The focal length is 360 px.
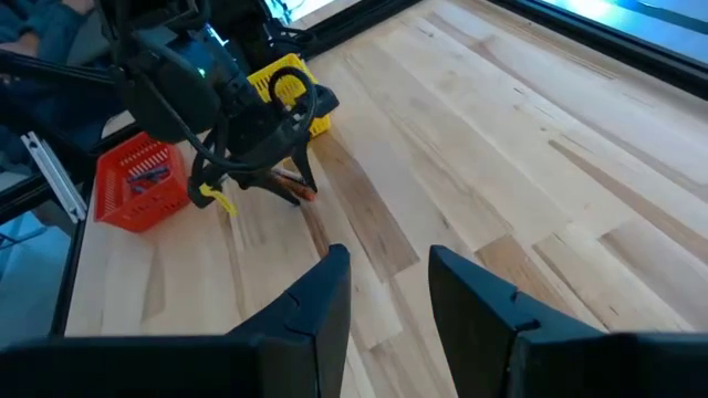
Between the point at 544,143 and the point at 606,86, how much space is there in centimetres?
10.6

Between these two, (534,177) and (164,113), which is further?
(534,177)

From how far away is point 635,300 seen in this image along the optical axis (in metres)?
0.27

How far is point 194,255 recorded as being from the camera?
0.43 m

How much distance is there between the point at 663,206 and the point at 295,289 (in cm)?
35.2

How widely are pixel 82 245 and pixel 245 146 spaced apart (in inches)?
14.67

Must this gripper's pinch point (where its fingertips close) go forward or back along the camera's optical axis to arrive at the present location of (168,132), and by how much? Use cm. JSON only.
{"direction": "forward", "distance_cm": 15.8}

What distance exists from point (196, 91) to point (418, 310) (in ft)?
0.82

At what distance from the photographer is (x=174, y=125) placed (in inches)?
10.42

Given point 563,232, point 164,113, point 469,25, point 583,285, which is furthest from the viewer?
point 469,25

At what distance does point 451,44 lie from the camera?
53.5 centimetres

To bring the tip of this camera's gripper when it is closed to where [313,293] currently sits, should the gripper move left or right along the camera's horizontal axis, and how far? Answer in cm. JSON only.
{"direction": "left", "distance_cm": 2.0}

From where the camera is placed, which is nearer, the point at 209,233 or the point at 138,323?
the point at 138,323

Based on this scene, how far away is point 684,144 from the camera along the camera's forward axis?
0.33 meters

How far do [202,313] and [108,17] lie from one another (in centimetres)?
28.4

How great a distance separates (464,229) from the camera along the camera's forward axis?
0.34m

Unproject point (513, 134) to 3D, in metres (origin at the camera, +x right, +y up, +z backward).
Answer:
(0.169, 0.072, -0.396)

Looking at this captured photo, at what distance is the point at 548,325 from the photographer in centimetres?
6.1

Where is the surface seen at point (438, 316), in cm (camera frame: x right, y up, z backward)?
(2.0, -3.1, -9.5)

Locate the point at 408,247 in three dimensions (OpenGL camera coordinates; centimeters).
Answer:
(4.6, -4.7, -35.2)

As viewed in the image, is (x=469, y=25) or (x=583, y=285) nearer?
(x=583, y=285)

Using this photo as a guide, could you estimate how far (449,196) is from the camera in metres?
0.37

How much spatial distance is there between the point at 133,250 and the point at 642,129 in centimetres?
60.9

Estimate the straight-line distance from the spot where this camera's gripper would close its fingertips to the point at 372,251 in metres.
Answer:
0.26

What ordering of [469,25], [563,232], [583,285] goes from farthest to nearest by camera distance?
[469,25], [563,232], [583,285]

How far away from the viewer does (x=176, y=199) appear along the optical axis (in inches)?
18.97

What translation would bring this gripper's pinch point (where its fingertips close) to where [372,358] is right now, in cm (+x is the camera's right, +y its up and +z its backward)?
(-0.2, -11.5, -18.9)
